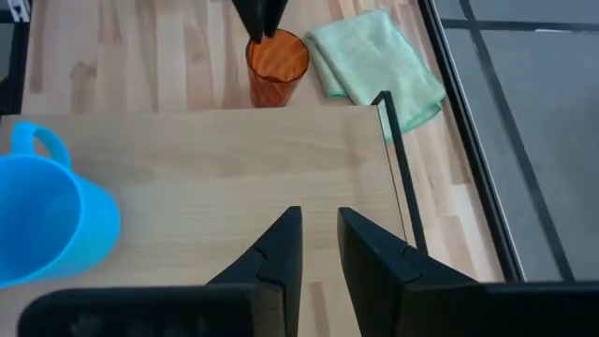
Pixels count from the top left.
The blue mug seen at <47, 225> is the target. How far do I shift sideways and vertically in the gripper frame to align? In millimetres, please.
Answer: left by 236; down by 85
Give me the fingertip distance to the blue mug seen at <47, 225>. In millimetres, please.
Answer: 286
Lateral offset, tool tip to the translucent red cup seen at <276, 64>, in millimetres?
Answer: left by 46
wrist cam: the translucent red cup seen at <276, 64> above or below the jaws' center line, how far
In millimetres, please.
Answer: up by 43
